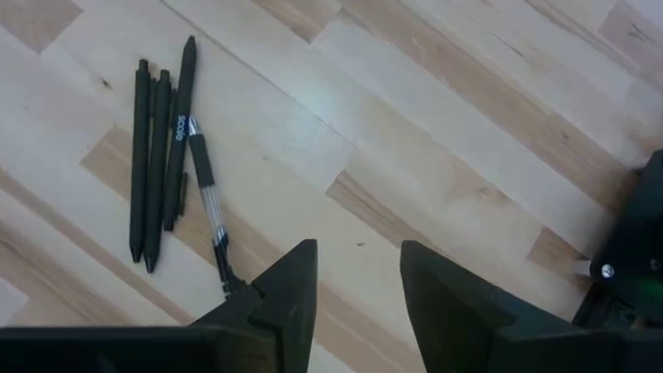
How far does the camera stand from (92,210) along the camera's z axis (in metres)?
0.25

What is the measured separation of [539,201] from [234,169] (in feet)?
0.80

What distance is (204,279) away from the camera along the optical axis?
25.2cm

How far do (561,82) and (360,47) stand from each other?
177mm

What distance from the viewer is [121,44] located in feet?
0.88

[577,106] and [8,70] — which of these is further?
[577,106]

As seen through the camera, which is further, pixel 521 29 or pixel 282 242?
pixel 521 29

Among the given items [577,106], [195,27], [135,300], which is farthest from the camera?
[577,106]

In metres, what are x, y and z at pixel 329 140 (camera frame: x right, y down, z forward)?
(-0.002, -0.036, 0.277)

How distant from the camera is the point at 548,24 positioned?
316 mm

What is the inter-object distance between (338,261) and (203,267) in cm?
9.7

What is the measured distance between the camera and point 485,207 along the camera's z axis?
28.6 centimetres

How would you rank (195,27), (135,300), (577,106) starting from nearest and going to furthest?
(135,300)
(195,27)
(577,106)

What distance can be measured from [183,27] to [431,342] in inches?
11.18

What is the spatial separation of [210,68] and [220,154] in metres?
0.07

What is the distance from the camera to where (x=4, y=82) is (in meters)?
0.25

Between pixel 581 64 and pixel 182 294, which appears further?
pixel 581 64

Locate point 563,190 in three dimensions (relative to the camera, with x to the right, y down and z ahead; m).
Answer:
(0.192, 0.004, 0.297)

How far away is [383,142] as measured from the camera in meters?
0.28

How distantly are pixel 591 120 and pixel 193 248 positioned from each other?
1.121ft

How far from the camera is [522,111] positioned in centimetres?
30.2

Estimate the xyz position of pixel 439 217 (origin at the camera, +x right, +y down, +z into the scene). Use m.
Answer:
(0.084, 0.024, 0.280)

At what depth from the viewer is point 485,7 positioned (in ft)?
1.02
